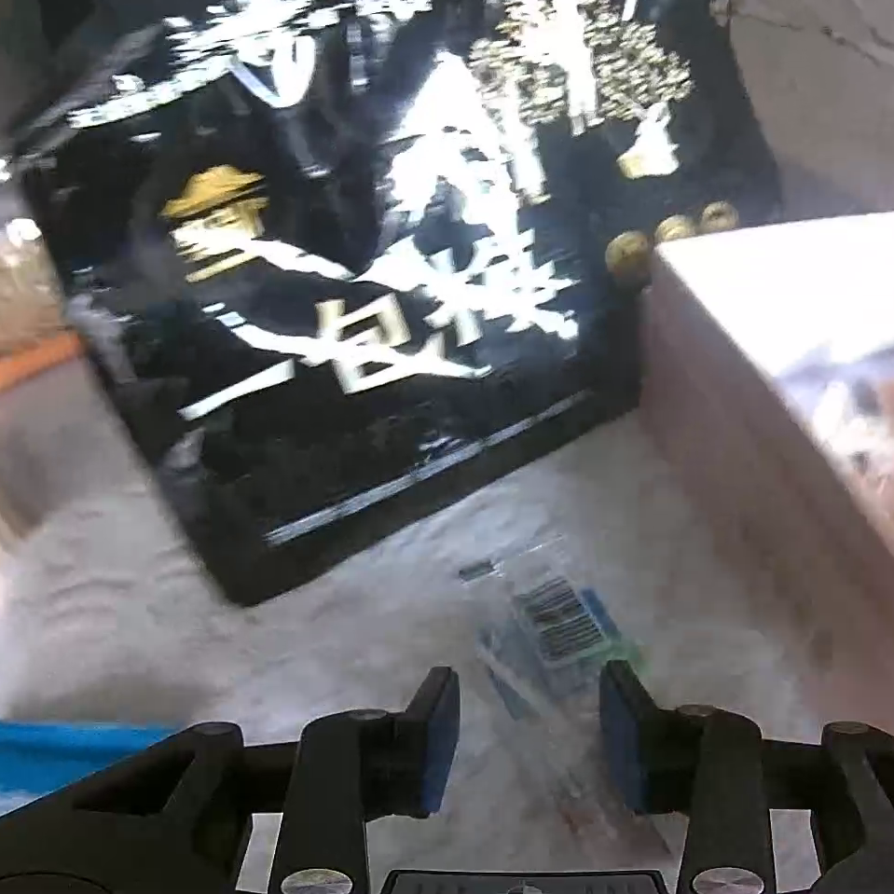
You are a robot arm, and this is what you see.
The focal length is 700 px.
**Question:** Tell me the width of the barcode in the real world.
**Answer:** 1.6 cm.

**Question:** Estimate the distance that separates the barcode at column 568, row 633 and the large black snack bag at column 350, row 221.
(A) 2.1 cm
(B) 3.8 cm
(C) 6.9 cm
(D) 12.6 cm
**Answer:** D

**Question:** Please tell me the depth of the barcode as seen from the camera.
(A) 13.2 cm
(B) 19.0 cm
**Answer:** B

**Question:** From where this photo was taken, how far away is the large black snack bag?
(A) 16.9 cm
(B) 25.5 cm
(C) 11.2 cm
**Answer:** A

